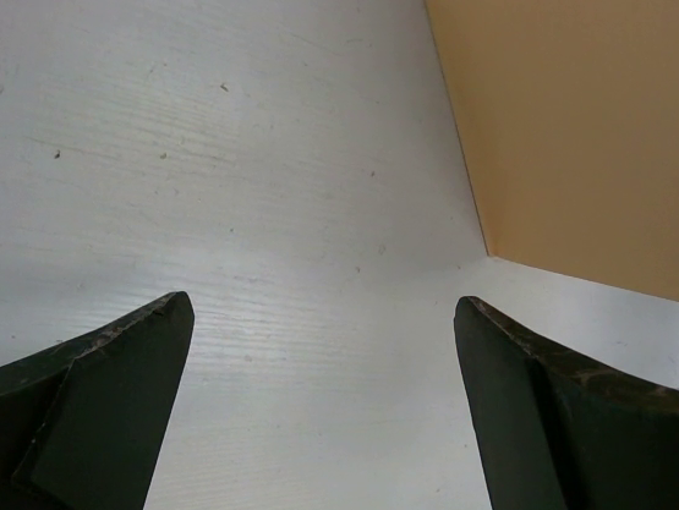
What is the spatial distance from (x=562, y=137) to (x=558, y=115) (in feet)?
0.038

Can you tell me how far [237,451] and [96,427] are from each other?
0.181 metres

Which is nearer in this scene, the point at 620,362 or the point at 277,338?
the point at 277,338

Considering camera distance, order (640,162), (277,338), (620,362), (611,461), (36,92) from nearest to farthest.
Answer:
(611,461) → (36,92) → (640,162) → (277,338) → (620,362)

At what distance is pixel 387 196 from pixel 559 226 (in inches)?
3.92

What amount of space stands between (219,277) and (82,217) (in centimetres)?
6.7

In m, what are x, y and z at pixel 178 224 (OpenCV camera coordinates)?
(-0.075, -0.014, 0.223)

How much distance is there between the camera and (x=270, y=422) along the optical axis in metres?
0.267

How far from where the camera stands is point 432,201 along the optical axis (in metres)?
0.302

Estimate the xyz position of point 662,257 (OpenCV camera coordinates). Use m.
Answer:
(0.154, 0.001, 0.227)

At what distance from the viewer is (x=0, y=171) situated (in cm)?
18.4

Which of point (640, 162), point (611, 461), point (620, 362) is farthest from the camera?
point (620, 362)

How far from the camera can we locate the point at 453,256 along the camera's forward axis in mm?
319

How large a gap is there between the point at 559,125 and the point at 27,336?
0.866 ft

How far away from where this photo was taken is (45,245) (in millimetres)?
196

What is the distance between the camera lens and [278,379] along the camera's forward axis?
265 mm

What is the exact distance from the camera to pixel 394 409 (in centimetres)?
31.5

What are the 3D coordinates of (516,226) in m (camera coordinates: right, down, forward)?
(0.111, -0.018, 0.299)

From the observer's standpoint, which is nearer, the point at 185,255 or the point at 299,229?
the point at 185,255

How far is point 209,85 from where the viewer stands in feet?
0.720

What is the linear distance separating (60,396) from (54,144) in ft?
0.479

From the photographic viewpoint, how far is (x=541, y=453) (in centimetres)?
8.5

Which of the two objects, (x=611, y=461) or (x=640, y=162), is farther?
(x=640, y=162)
